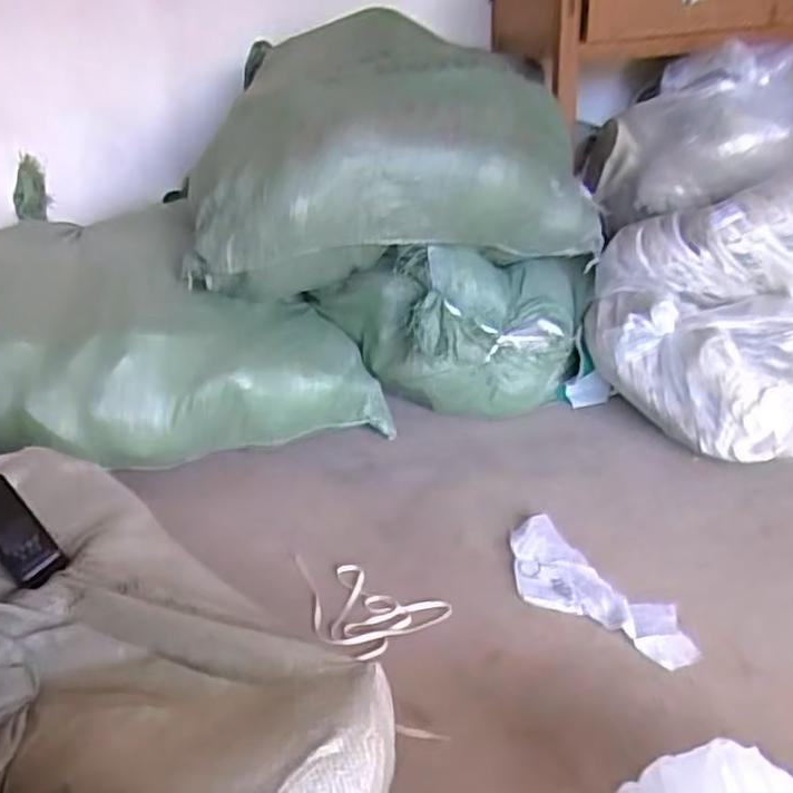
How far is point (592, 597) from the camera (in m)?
1.007
